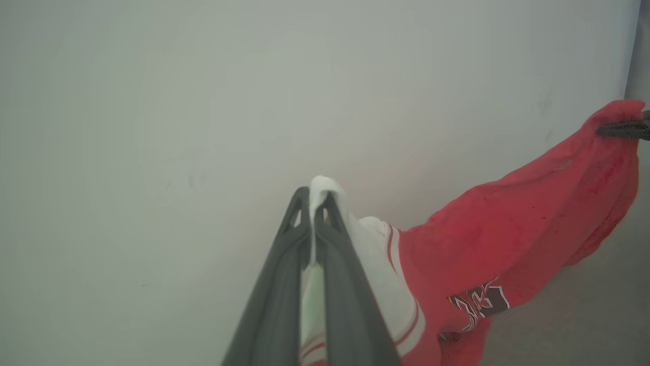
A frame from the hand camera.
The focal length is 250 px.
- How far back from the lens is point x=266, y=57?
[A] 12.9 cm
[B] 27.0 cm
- B
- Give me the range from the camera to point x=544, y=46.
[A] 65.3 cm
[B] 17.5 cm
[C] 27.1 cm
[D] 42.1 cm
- D
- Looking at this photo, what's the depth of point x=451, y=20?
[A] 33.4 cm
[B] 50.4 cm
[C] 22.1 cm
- A
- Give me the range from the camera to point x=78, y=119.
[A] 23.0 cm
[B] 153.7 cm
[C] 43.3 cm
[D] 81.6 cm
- A
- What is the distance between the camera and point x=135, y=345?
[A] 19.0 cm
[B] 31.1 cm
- B
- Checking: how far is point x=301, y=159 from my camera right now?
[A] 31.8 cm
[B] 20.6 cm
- A
